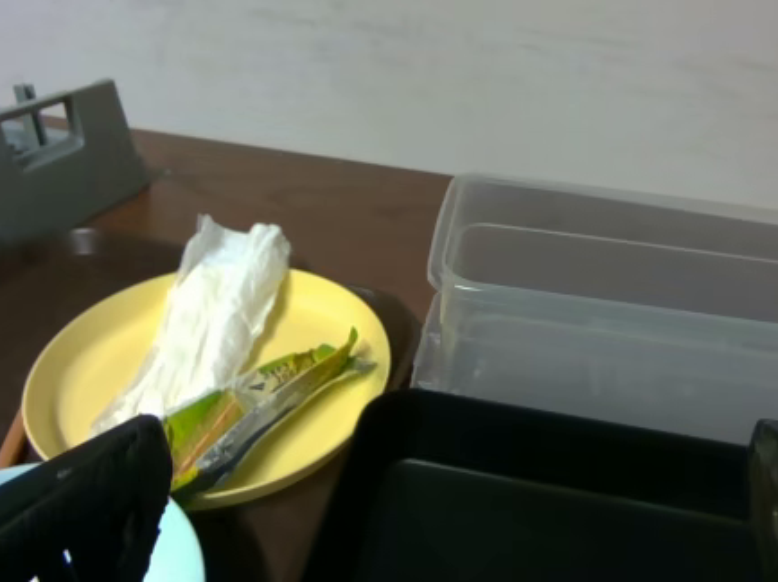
Reaching the light blue bowl at (173, 548) means the fingers travel 0.097 meters to the left, 0.107 meters down and 0.070 meters forward.
The distance separating the yellow plate at (88, 360) from the fingertips is 0.307 meters.
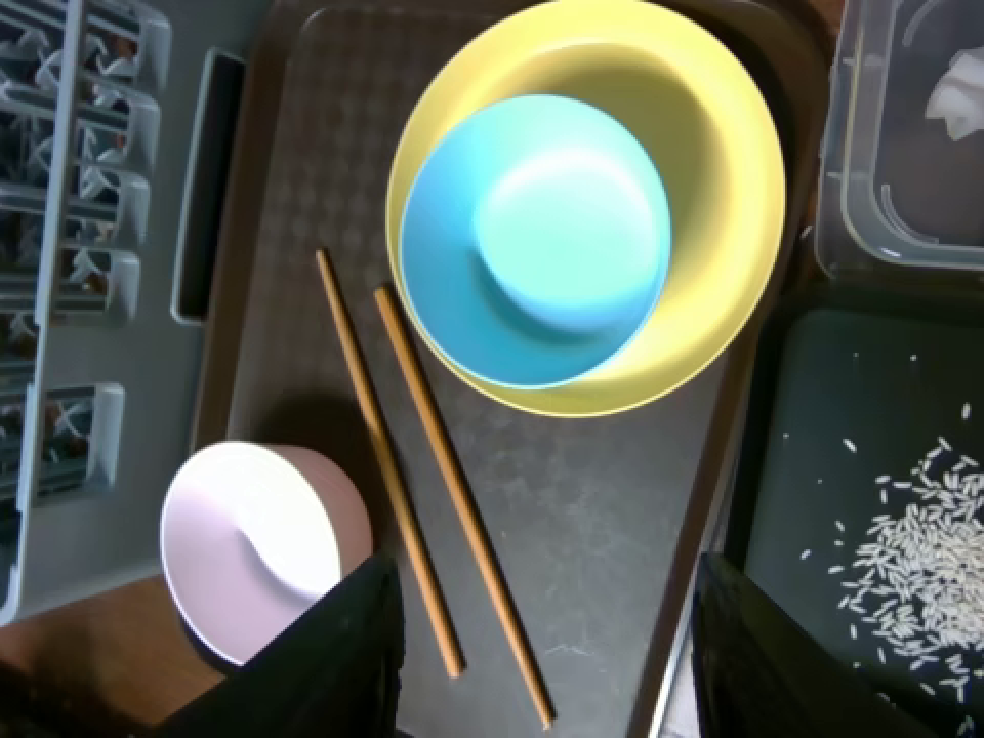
Reaching the dish rack at (64, 99) means the fingers travel 0.217 meters to the left, 0.057 meters up and 0.248 meters forward.
The distance separating the yellow plate at (620, 54) from the fingertips is 0.270 meters.
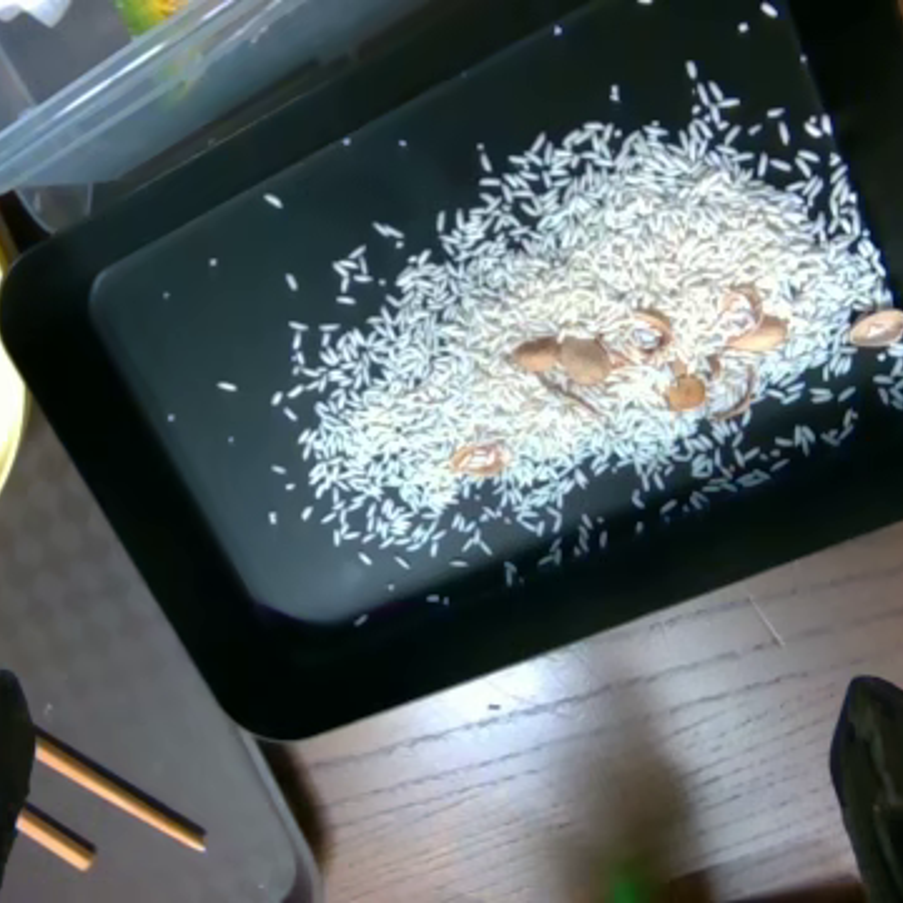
The distance separating the black tray at (136, 324) from the fingertips is 0.233 meters.
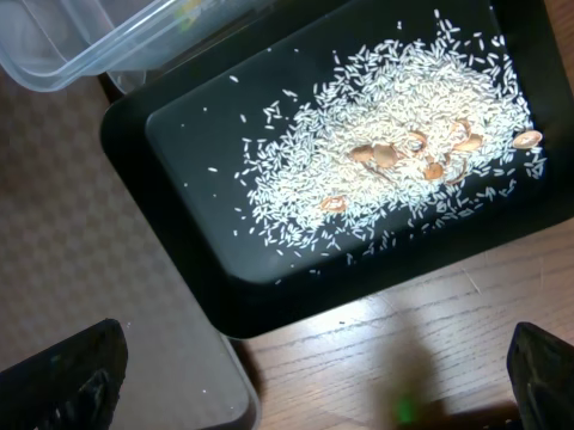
The distance separating the black tray at (165, 139) from the fingertips is 0.236 meters.
